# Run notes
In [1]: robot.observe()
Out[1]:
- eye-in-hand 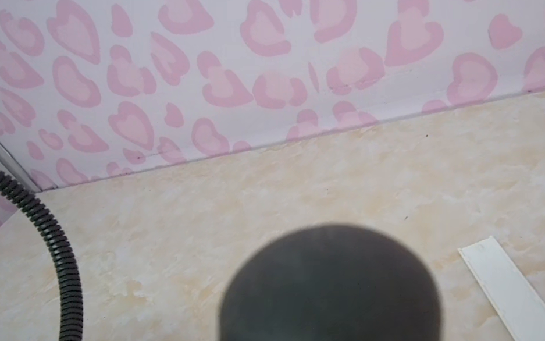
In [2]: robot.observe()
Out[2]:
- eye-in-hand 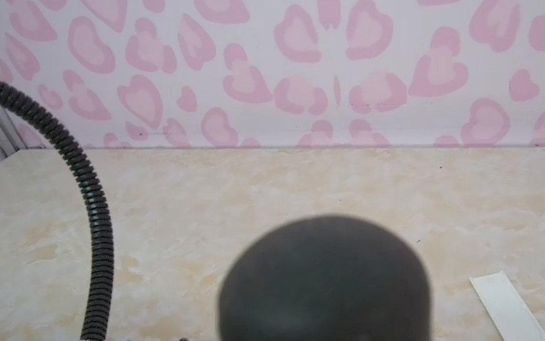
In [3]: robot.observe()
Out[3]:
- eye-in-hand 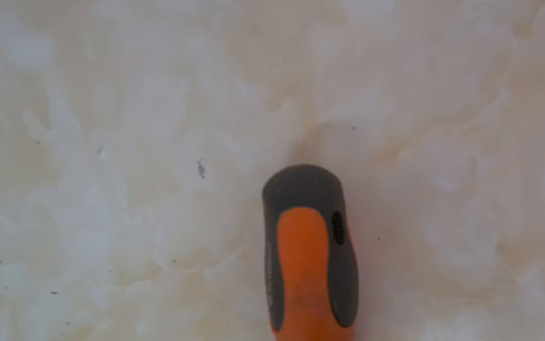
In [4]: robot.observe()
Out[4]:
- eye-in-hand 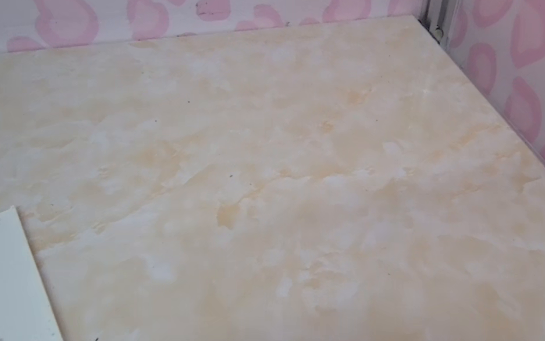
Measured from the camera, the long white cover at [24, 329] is 21.6 centimeters away.
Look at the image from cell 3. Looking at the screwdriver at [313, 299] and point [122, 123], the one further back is point [122, 123].
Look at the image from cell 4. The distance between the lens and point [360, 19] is 50.0 centimeters.
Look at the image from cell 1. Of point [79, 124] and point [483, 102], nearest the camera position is point [483, 102].
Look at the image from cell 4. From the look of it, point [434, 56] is 40.0 centimeters from the camera.
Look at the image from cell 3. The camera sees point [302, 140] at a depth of 14.7 centimeters.
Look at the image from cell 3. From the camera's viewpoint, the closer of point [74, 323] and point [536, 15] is point [536, 15].
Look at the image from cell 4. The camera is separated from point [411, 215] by 25.3 centimeters.
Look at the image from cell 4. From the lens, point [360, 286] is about 21.7 centimeters away.
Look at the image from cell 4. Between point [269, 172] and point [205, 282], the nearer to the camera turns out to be point [205, 282].
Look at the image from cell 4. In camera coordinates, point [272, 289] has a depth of 22.1 centimeters.
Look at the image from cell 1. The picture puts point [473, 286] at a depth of 25.6 centimeters.
